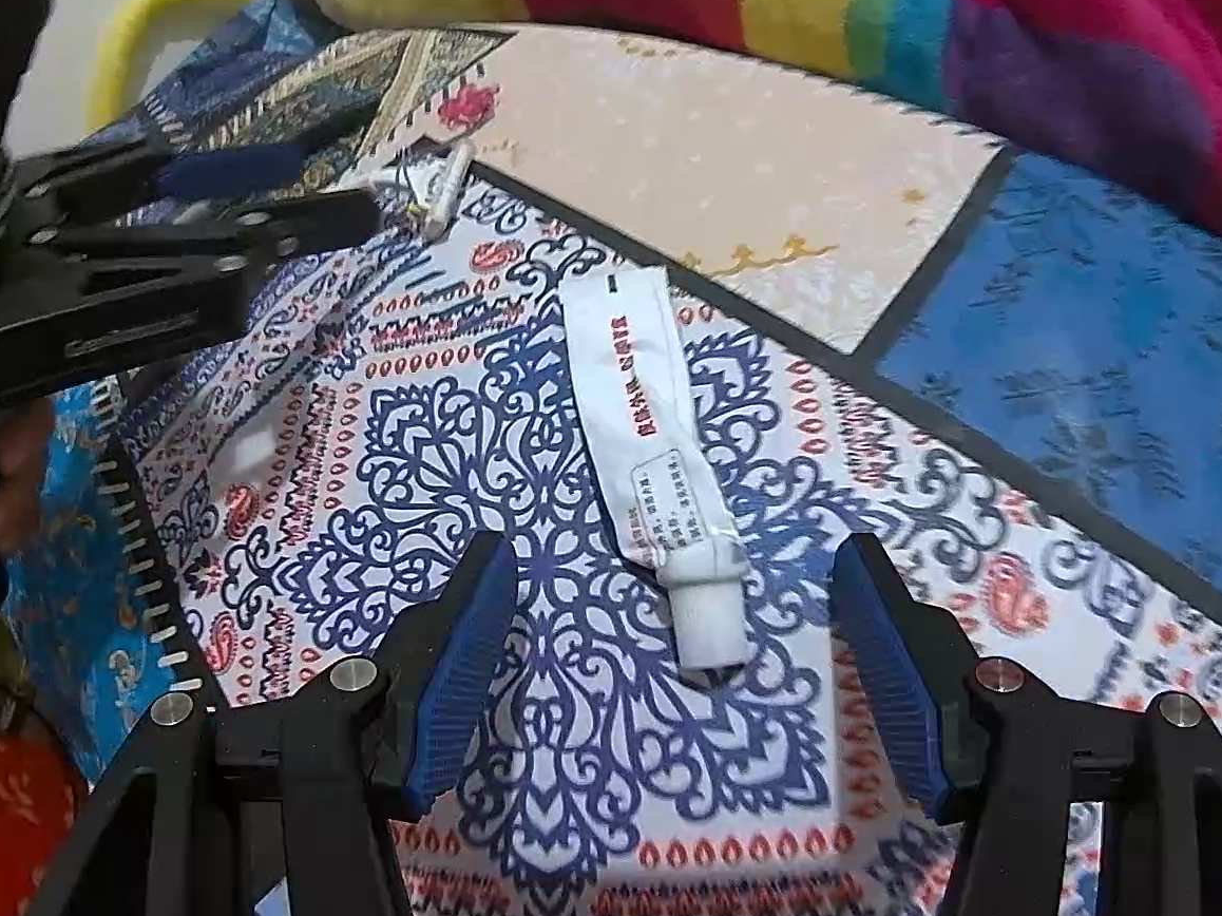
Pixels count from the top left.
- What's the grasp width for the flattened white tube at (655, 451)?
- about 24 millimeters
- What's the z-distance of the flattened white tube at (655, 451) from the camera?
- about 137 millimeters
